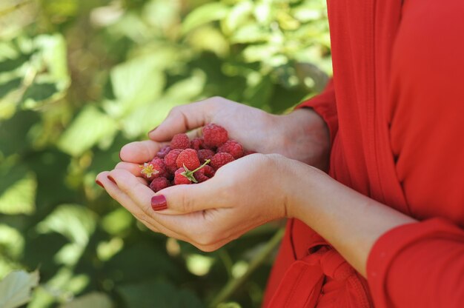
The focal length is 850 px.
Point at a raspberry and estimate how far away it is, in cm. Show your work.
Location: (232, 149)
Edges: (220, 146), (242, 151)
Size in the image = √((242 − 220)² + (151 − 146)²) = 23 px
Actual size ≈ 2.1 cm
Depth = focal length × actual size ÷ size in the image = 850 × 2.1 ÷ 23 = 77.6 cm
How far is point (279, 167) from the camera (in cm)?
69.8
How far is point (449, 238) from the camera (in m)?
0.626
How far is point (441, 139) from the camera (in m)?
0.619
